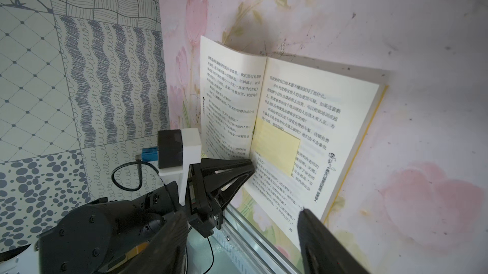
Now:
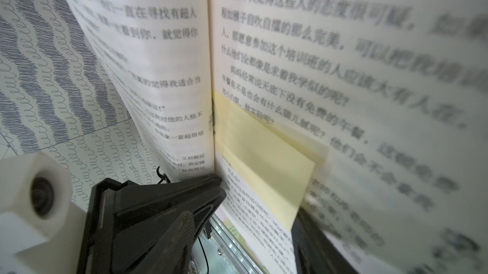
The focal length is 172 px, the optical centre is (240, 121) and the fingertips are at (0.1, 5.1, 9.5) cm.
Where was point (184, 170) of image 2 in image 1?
[234, 156]
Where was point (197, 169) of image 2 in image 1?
[240, 157]
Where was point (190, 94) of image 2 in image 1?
[249, 117]
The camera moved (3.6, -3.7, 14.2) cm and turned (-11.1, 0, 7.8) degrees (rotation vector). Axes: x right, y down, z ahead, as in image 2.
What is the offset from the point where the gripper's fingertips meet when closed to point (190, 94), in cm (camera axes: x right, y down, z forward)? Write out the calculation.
Same point in image 1: (249, 117)
Lens distortion: small
Corrected for the turn = (249, 117) rotated by (11.1, 0, -7.8) degrees = (246, 82)
Parallax in x = 246 - 190 = 56 px
Pixels from centre = 246 - 240 = 6 px
Depth = (focal length × move right - pixels from centre × move ahead) / parallax = (172 × 3.6 - 6 × 14.2) / 56 = (619.2 - 85.2) / 56 = 534 / 56 = 9.5 cm
Right of the camera = (x - centre x) × depth / focal length = (190 - 240) × 9.5 / 172 = -2.8 cm
Down from the camera = (y - centre y) × depth / focal length = (94 - 121) × 9.5 / 172 = -1.5 cm
From the fingertips = (right, down, depth) - fingertips = (-2.8, -1.5, 9.5) - (0.1, 5.1, 9.5) = (-2.9, -6.6, 0.0) cm
Between the fingers? no
